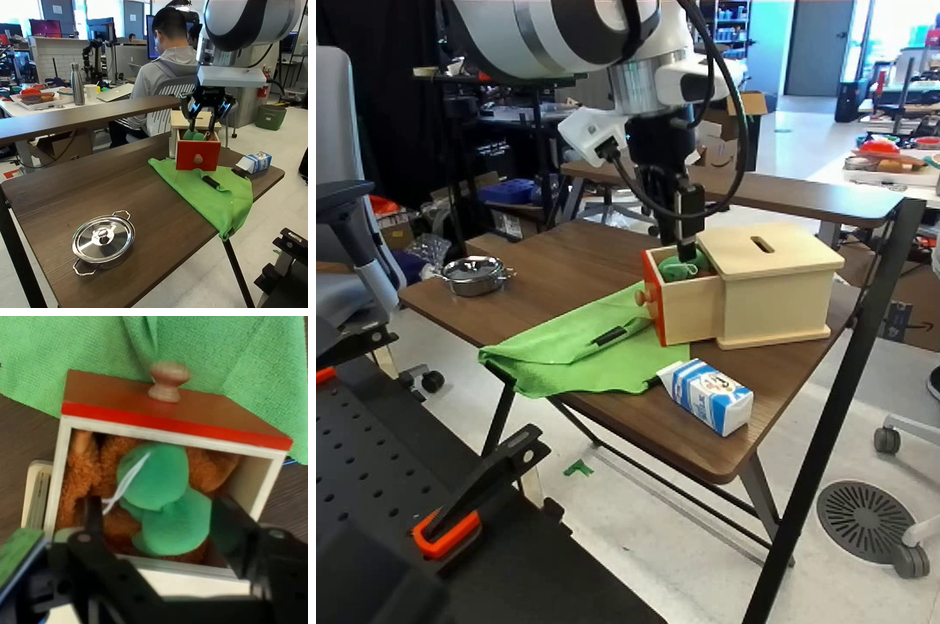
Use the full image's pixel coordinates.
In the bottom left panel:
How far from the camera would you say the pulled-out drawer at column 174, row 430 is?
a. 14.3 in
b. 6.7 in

b. 6.7 in

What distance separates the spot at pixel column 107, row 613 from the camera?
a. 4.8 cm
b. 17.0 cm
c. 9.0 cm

c. 9.0 cm

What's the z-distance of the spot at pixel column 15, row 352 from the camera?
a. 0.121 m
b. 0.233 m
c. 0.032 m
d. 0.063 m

b. 0.233 m

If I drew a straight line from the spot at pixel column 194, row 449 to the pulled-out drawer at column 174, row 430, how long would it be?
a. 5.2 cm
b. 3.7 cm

b. 3.7 cm

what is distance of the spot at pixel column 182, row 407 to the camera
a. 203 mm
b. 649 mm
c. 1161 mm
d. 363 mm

a. 203 mm

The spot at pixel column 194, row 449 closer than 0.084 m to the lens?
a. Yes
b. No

b. No

